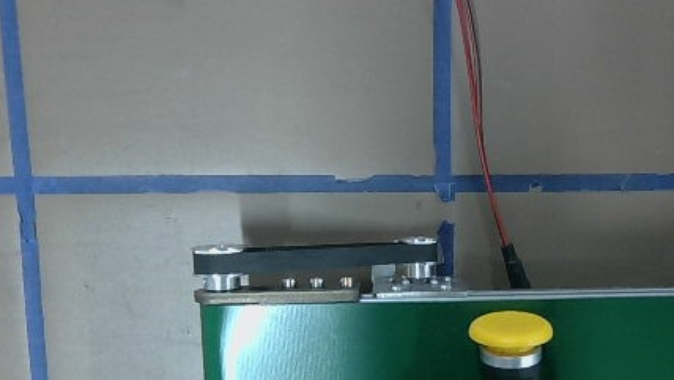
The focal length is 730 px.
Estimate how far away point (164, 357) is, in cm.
43.5
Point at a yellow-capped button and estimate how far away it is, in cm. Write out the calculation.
Position in the image: (507, 333)
Endpoints: (470, 333), (551, 333)
Size in pixels = 551 - 470 = 81 px
Real size: about 3.9 cm
Distance = focal length * real size / size in pixels = 730 * 3.9 / 81 = 35.1 cm
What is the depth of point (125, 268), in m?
0.426
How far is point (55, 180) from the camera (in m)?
0.417
